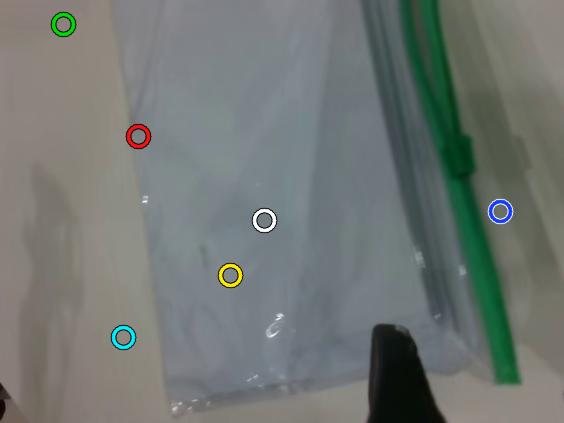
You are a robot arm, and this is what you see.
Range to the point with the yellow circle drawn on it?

283 mm.

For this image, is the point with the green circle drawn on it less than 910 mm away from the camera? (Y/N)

Y.

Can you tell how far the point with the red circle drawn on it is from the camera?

356 mm.

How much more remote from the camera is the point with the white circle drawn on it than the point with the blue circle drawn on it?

86 mm.

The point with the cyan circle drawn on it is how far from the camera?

385 mm.

